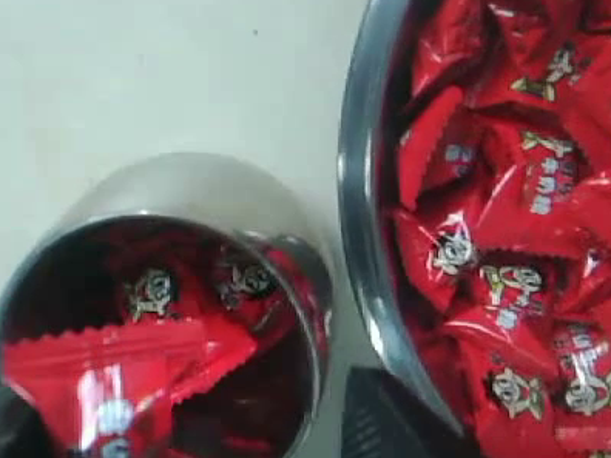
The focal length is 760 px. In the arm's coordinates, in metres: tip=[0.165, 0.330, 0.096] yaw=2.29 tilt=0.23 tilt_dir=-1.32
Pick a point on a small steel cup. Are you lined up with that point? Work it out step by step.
Small steel cup: at (213, 196)
Spot straight below the gripper: (202, 421)
Error right in the picture ≈ -0.009 m
Error up in the picture ≈ 0.024 m
Picture right, in the arm's axes = (cos(yaw), sin(yaw)) = (cos(2.29), sin(2.29)) = (-0.659, 0.752)
Picture up, in the arm's axes = (-sin(yaw), cos(yaw)) = (-0.752, -0.659)
Move = error right × picture right + error up × picture up = -0.009 × (-0.659, 0.752) + 0.024 × (-0.752, -0.659) = (-0.012, -0.023) m
New position = tip + move = (0.165, 0.330) + (-0.012, -0.023) = (0.153, 0.307) m
Distance to move = √((-0.012)² + (-0.023)²) = 0.026 m
Lined up (within 0.02 m)? 0.026 ≥ 0.02, so no
